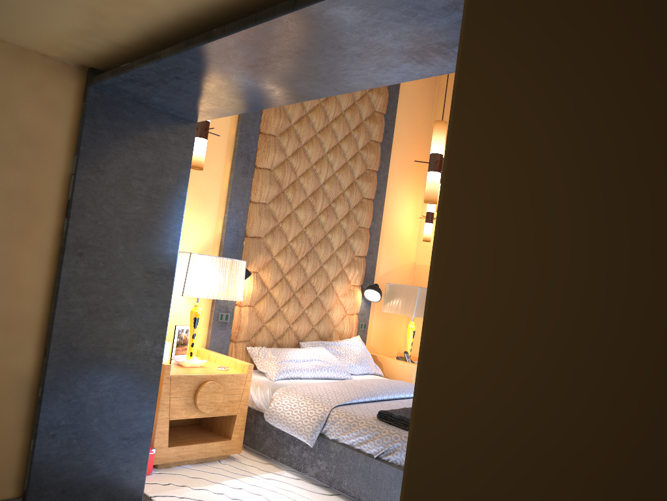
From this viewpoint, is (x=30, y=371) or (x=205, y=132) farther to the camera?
(x=205, y=132)

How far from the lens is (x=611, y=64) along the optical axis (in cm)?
44

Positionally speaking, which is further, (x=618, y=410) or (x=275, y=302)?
(x=275, y=302)

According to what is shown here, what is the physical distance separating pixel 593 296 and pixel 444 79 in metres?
6.57

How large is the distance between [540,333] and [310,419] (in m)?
3.58

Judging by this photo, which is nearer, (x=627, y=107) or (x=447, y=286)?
(x=627, y=107)

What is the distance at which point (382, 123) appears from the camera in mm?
5841

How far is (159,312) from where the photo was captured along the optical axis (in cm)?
302

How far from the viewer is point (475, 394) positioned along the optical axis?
1.59 feet

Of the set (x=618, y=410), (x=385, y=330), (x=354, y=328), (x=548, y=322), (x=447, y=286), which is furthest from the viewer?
(x=385, y=330)

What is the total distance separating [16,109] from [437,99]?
16.3ft

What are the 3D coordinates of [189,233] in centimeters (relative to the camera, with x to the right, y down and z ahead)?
(-112, -22, 451)

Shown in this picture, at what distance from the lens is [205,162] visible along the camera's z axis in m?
4.57

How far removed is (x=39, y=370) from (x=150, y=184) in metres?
1.03

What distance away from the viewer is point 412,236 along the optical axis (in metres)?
6.49

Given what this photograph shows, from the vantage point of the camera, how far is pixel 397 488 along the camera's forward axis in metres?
3.35

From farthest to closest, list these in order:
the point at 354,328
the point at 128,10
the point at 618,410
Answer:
the point at 354,328 → the point at 128,10 → the point at 618,410

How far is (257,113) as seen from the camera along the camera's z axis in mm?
4818

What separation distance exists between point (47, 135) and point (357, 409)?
2465 mm

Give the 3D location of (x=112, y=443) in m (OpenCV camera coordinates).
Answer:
(-1.11, 0.90, 2.89)

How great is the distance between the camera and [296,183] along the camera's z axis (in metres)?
5.13

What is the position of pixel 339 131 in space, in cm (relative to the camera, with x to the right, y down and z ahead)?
(5, -123, 544)

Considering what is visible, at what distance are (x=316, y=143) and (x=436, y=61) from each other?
3446mm
